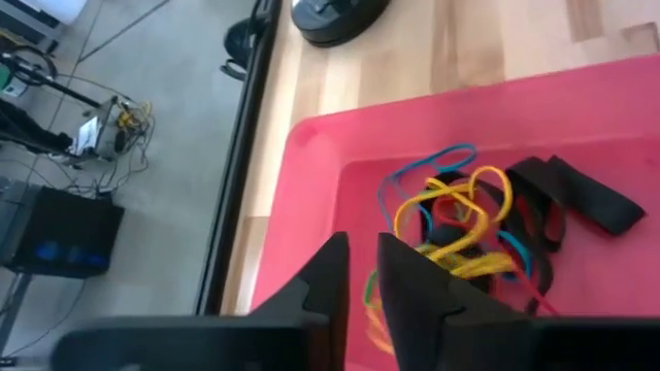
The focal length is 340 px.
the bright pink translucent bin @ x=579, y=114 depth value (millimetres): 194
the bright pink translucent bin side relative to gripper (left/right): right
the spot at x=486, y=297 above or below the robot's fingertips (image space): below
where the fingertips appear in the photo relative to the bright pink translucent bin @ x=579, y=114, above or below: below
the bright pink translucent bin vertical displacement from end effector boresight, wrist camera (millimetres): up: 30
